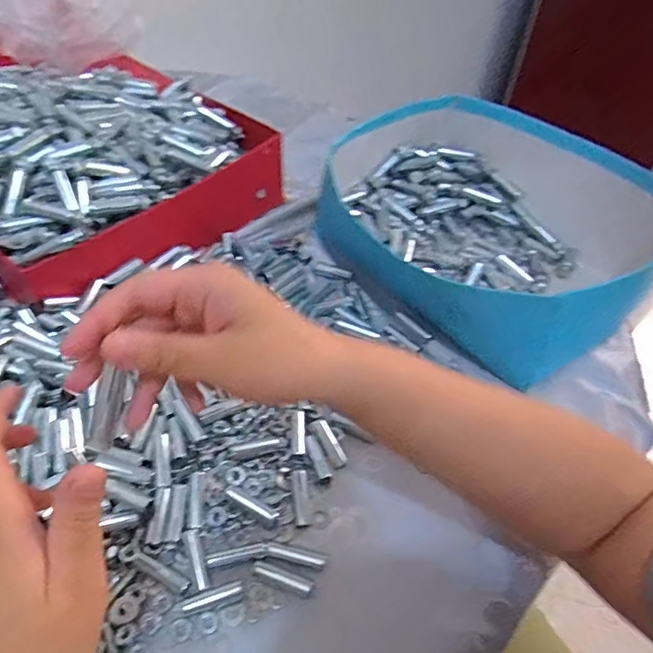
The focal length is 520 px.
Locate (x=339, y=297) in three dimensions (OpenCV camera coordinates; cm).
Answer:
(1.0, -2.4, 50.9)

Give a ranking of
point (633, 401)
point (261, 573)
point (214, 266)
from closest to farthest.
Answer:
point (214, 266), point (261, 573), point (633, 401)

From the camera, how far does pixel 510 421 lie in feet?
0.920

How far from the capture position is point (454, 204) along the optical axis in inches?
23.56

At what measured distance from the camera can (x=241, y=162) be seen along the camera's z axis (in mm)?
553

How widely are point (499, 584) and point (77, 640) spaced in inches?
10.36

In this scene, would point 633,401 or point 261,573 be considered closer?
point 261,573

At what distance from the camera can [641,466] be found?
11.71 inches

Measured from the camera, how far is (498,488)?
0.290m

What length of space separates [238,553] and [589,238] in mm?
457

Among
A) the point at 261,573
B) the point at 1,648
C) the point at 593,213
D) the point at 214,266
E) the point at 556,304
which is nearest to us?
the point at 1,648

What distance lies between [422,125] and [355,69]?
1507 mm

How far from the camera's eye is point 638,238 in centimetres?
51.8

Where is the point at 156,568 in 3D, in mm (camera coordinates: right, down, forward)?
(-110, 156, 312)

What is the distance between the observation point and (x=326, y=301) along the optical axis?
1.645 feet

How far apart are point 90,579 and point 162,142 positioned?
425 millimetres

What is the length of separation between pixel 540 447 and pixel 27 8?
0.606 meters

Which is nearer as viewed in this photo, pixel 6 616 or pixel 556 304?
pixel 6 616

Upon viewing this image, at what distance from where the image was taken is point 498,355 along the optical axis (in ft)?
1.443

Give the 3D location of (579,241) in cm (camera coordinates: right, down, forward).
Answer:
(25.2, -8.1, 56.9)

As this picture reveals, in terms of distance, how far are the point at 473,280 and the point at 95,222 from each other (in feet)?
1.113

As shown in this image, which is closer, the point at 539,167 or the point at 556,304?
the point at 556,304

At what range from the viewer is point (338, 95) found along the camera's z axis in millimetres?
2083
